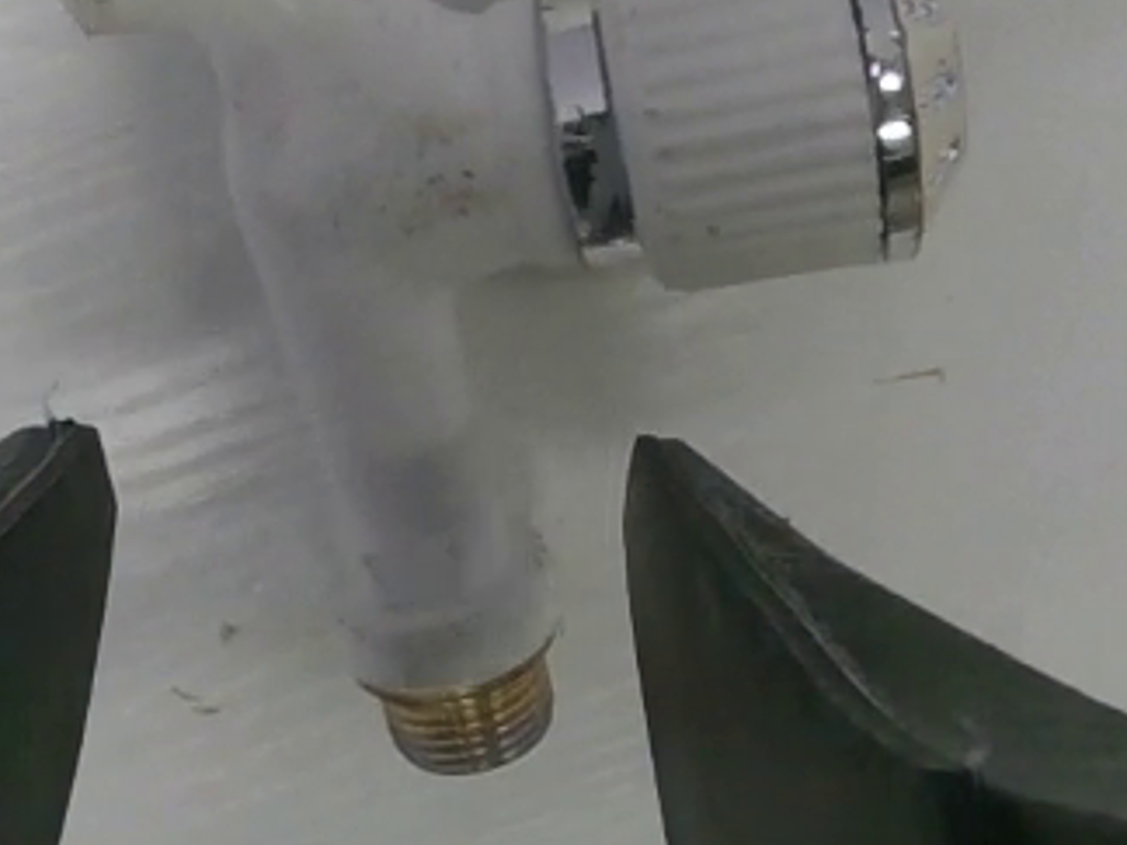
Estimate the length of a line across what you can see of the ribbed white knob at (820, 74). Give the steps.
Physical size: about 3.1 cm
Opposite edges: (610, 109), (953, 52)
Apparent size = sqrt((953 - 610)^2 + (109 - 52)^2) = 348 px
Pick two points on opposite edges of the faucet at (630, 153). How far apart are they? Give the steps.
Physical size: about 7.1 cm
Opposite edges: (269, 311), (944, 16)
Apparent size = sqrt((944 - 269)^2 + (311 - 16)^2) = 737 px
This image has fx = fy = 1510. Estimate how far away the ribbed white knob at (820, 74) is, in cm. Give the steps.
Distance = focal length * physical size / apparent size = 1510 * 3.1 / 348 = 13.5 cm
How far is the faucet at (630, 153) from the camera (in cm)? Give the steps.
Distance = focal length * physical size / apparent size = 1510 * 7.1 / 737 = 14.5 cm
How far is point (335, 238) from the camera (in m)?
0.150
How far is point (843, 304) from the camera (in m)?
0.176
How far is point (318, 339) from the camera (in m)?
0.157
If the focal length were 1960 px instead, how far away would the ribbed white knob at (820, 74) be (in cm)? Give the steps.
Distance = focal length * physical size / apparent size = 1960 * 3.1 / 348 = 17.5 cm
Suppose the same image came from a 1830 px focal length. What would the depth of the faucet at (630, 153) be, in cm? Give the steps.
Distance = focal length * physical size / apparent size = 1830 * 7.1 / 737 = 17.6 cm
